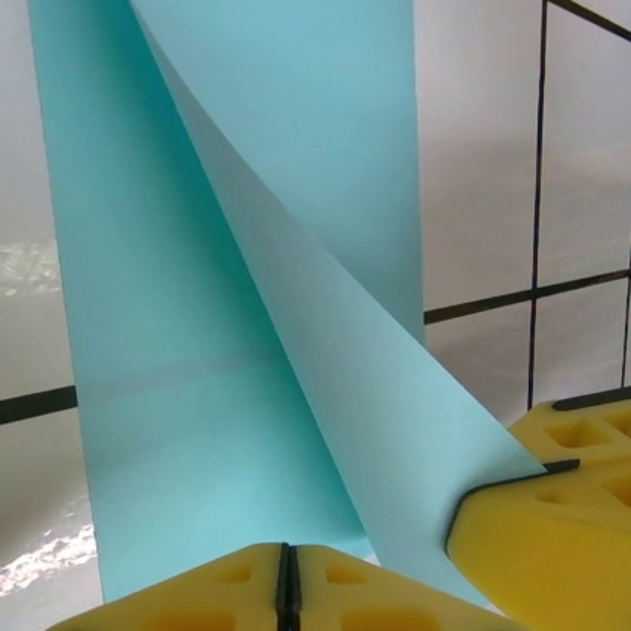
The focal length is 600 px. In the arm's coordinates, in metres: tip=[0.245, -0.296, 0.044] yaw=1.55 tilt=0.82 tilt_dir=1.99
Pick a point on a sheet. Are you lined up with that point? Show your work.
Sheet: at (179, 366)
Spot straight below the gripper: (164, 507)
Offset right in the image ~ 0.004 m
Offset up in the image ~ 0.028 m
Image right, in the arm's axes = (cos(yaw), sin(yaw)) = (cos(1.55), sin(1.55)) = (0.021, 1.000)
Image up, in the arm's axes = (-sin(yaw), cos(yaw)) = (-1.000, 0.021)
Move = offset right * image right + offset up * image up = 0.004 * (0.021, 1.000) + 0.028 * (-1.000, 0.021) = (-0.028, 0.005) m
Goal = tip + move = (0.245, -0.296) + (-0.028, 0.005) = (0.217, -0.291) m
Length of the move = sqrt((-0.028)**2 + 0.005**2) = 0.028 m
Lined up (within 0.02 m)? 0.028 >= 0.02, so no
